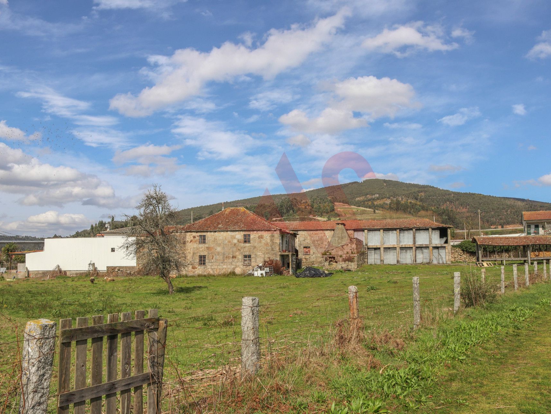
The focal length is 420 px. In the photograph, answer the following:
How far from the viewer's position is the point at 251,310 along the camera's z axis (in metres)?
5.75

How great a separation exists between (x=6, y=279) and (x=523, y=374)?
163ft

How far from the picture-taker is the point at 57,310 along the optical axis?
1564 cm

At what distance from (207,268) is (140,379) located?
39428mm

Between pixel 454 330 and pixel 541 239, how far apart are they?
147 feet

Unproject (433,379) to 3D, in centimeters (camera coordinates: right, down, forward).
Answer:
(232, 254, 627)

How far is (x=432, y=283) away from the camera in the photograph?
24.2m

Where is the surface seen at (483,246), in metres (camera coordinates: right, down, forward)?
(24.85, 4.76, 51.20)

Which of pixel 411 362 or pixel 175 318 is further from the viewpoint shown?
pixel 175 318

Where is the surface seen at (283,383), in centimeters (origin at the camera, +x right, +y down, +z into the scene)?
(11, 234, 563)

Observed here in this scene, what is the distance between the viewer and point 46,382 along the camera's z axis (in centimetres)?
358

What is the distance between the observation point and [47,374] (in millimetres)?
3576

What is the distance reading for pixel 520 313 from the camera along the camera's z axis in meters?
11.4

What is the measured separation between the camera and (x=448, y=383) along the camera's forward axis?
20.4ft

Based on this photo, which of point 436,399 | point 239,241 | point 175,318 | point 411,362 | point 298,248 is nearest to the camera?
point 436,399

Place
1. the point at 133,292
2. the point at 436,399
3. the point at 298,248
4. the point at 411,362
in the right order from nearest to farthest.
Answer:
1. the point at 436,399
2. the point at 411,362
3. the point at 133,292
4. the point at 298,248

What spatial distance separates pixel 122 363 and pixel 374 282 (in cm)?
2412

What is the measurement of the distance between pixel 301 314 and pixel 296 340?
4.81 metres

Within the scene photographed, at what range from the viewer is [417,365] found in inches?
269

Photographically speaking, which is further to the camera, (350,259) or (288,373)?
(350,259)

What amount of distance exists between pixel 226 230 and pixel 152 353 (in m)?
38.8

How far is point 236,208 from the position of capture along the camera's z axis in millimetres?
46239

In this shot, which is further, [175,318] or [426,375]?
[175,318]
